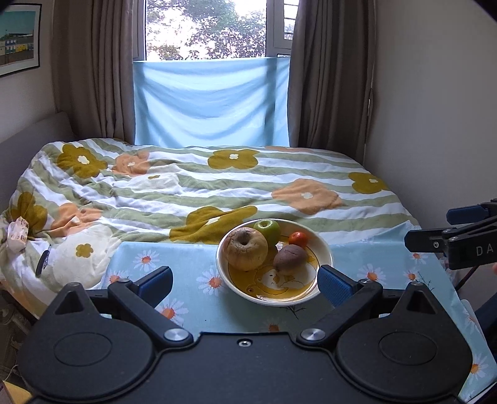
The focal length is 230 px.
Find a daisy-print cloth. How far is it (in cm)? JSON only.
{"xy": [186, 270], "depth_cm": 39.6}
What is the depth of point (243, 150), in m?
1.278
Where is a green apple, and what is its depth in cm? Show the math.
Pixel: (268, 230)
Edges: (261, 220), (277, 243)
Span in pixels = sqrt((277 - 261)^2 + (243 - 220)^2) = 28 px
Actual span ≈ 5.1 cm
Distance = focal length * actual span / span in pixels = 230 * 5.1 / 28 = 41.9 cm
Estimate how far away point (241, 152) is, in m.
1.255
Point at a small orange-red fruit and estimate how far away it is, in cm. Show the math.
Pixel: (298, 238)
Edges: (289, 236), (307, 241)
Span in pixels = sqrt((307 - 289)^2 + (241 - 236)^2) = 19 px
Actual span ≈ 3.5 cm
Distance = focal length * actual span / span in pixels = 230 * 3.5 / 19 = 42.4 cm
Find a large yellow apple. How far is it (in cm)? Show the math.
Pixel: (246, 249)
Edges: (236, 269), (255, 229)
Span in pixels = sqrt((255 - 236)^2 + (269 - 229)^2) = 44 px
Actual span ≈ 7.2 cm
Distance = focal length * actual span / span in pixels = 230 * 7.2 / 44 = 37.6 cm
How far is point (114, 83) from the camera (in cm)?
118.1
